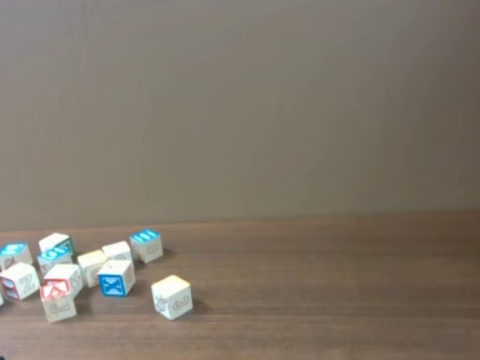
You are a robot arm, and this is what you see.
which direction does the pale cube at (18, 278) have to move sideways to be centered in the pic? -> right
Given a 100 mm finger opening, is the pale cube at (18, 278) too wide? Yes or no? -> no
